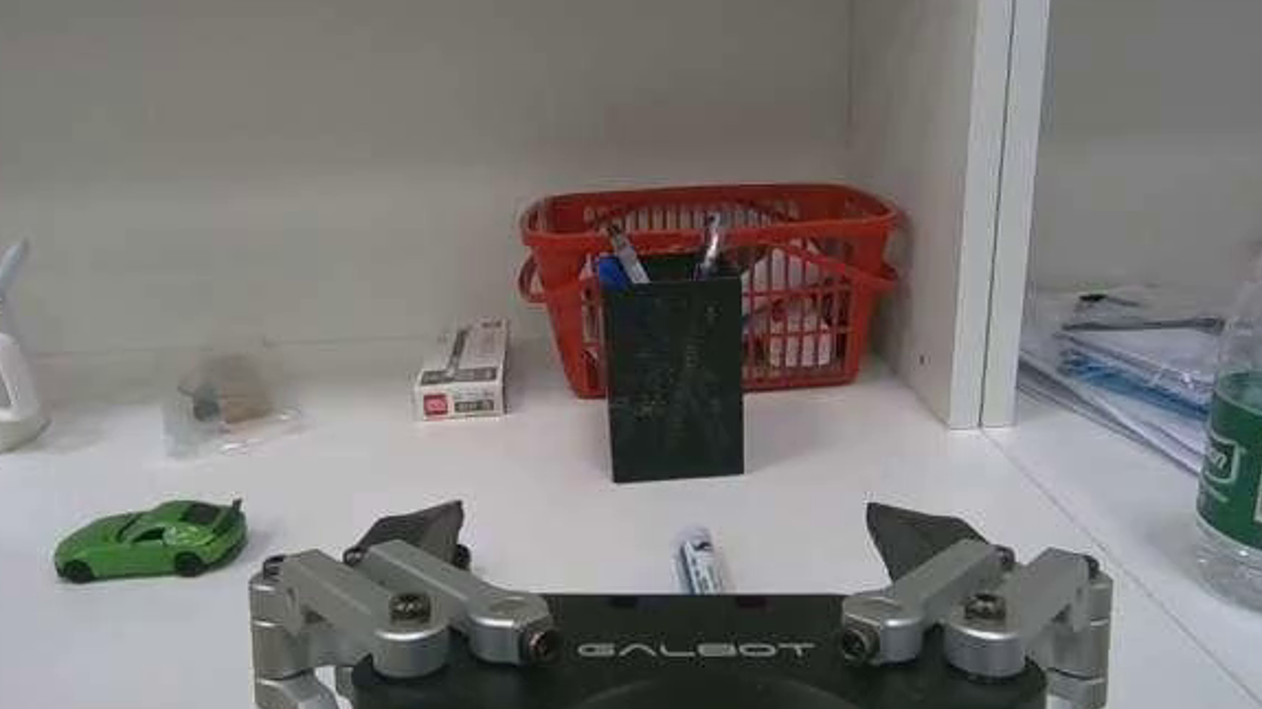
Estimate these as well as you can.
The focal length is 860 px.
What's the biggest dimension of the green toy car at (150,536), in centimeters? Round it. Digits only. 8
What does the green toy car at (150,536) measure across, in centimeters? Round it. Digits only. 3
Is it the red basket at (813,262) or the green toy car at (150,536) that's closer to the camera? green toy car
